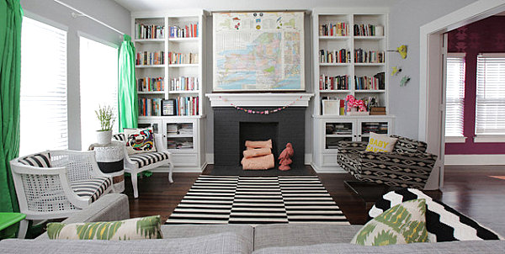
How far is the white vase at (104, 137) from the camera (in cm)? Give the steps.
Edge pixels: (96, 136), (112, 136)
Real size ~ 18.0 cm
Size in pixels = 112 - 96 = 16 px
Focal length ~ 300 px
Distance = focal length * real size / size in pixels = 300 * 18.0 / 16 = 337.5 cm
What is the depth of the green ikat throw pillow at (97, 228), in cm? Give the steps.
Edge pixels: (46, 231), (160, 227)
Real size ~ 36.4 cm
Size in pixels = sqrt((160 - 46)**2 + (231 - 227)**2) = 114 px
Distance = focal length * real size / size in pixels = 300 * 36.4 / 114 = 95.8 cm
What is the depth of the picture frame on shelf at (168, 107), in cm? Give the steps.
Edge pixels: (168, 99), (168, 116)
Real size ~ 28.8 cm
Size in pixels = 116 - 99 = 17 px
Distance = focal length * real size / size in pixels = 300 * 28.8 / 17 = 508.2 cm
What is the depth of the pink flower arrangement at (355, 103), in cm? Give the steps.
Edge pixels: (346, 105), (366, 105)
Real size ~ 33.8 cm
Size in pixels = 366 - 346 = 20 px
Distance = focal length * real size / size in pixels = 300 * 33.8 / 20 = 507.0 cm
